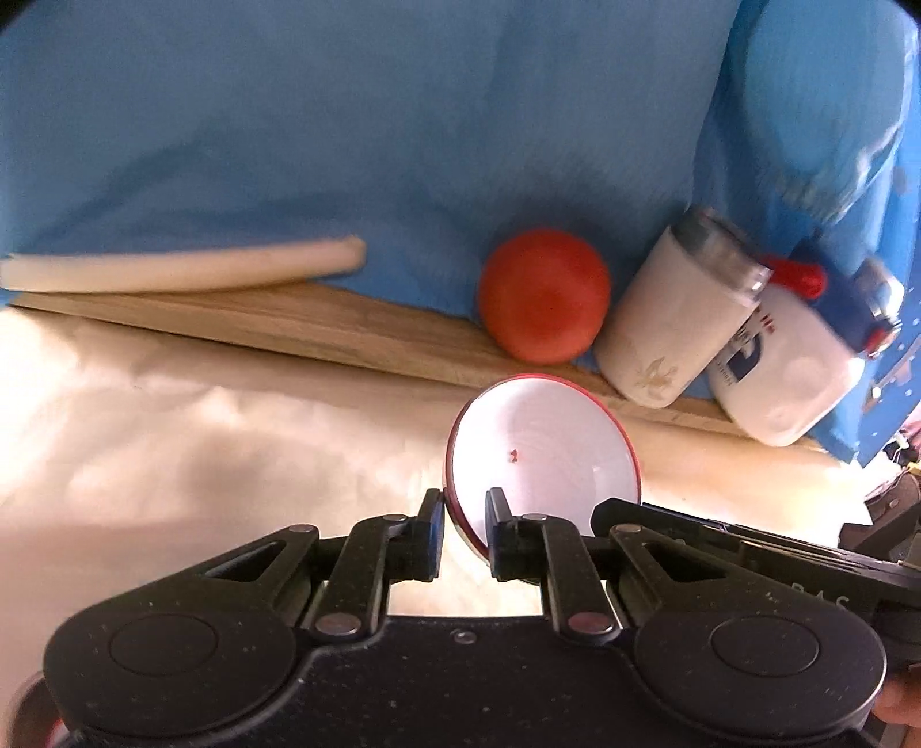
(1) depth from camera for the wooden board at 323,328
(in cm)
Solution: approx. 20.5 cm
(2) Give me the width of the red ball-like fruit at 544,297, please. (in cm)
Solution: approx. 6.7 cm
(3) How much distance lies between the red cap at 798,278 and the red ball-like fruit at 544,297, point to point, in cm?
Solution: approx. 16.4 cm
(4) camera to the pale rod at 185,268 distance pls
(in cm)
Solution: approx. 17.6 cm
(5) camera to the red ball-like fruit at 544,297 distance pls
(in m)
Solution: approx. 0.203 m
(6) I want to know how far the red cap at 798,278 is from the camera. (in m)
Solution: approx. 0.195 m
